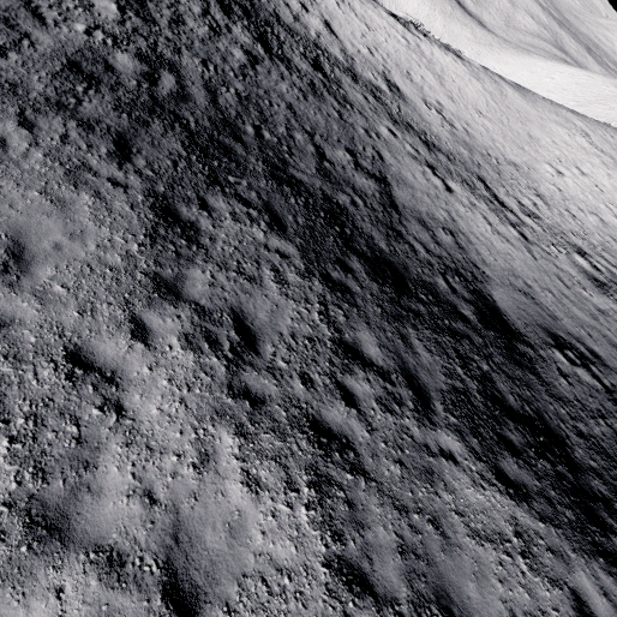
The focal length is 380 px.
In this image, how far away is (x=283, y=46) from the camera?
20096 millimetres

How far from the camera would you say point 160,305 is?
7.31m

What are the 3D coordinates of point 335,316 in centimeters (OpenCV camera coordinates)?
(64, 17, 916)

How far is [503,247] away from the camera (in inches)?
693

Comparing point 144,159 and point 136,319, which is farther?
point 144,159

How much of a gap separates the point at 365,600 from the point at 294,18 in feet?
93.0

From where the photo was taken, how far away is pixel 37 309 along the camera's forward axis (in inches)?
246

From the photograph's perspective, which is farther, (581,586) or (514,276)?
(514,276)

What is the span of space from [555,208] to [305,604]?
89.2 feet

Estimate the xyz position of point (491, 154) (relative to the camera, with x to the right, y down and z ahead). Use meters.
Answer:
(12.86, -10.87, 26.22)

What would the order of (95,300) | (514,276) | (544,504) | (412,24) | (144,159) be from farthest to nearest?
1. (412,24)
2. (514,276)
3. (144,159)
4. (544,504)
5. (95,300)

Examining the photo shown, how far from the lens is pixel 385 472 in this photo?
7045 mm

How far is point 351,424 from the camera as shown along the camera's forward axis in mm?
7417

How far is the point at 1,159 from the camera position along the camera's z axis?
7619 mm

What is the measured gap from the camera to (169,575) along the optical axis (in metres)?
4.94

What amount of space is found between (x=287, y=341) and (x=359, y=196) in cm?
820

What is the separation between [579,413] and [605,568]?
171 inches

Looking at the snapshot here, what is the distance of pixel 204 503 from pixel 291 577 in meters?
1.53

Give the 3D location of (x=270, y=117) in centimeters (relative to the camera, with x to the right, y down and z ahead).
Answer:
(-147, -748, 1460)

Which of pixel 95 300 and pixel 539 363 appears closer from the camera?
pixel 95 300

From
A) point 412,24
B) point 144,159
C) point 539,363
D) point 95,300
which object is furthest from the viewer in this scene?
point 412,24

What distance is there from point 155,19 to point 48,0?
3811mm

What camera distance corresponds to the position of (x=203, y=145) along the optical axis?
1122 cm
